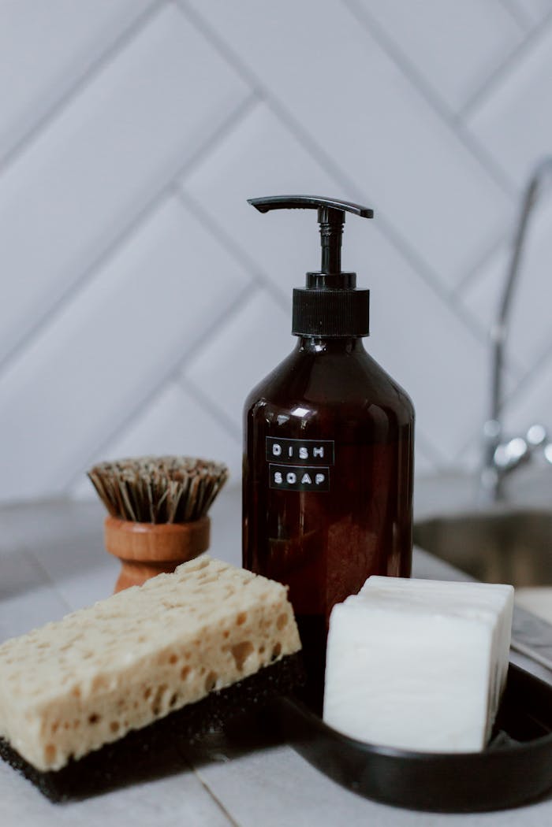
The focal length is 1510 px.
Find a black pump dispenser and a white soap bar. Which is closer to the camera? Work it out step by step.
Black pump dispenser: pixel (330, 283), depth ≈ 62.2 cm
White soap bar: pixel (418, 663), depth ≈ 53.3 cm
Comparison: 53.3 < 62.2
Closer to the camera: white soap bar
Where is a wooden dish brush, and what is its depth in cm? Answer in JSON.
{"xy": [155, 511], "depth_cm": 67.1}
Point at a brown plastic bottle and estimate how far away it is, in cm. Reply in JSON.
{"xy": [326, 452], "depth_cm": 60.8}
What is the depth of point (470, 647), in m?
0.53
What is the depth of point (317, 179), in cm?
91.9
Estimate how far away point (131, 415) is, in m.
0.91
